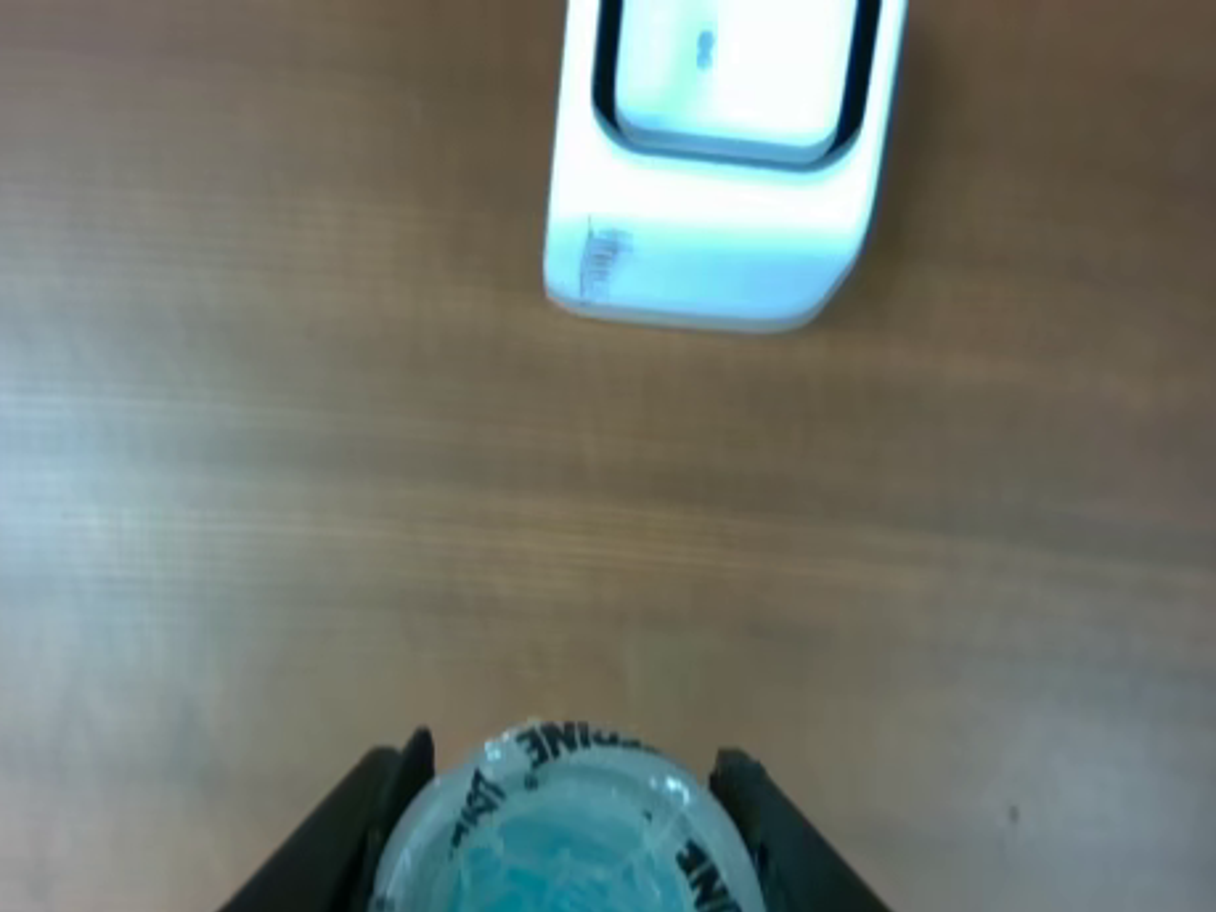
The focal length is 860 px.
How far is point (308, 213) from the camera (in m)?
0.289
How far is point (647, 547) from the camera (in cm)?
28.3
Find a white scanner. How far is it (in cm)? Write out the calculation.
Location: (724, 94)
Opposite edges: (557, 141), (876, 171)
Size in the image = sqrt((876 - 557)^2 + (171 - 141)^2) = 320 px
Real size: about 8.7 cm
Distance from the camera = focal length * real size / size in the image = 860 * 8.7 / 320 = 23.4 cm
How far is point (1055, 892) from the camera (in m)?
0.277
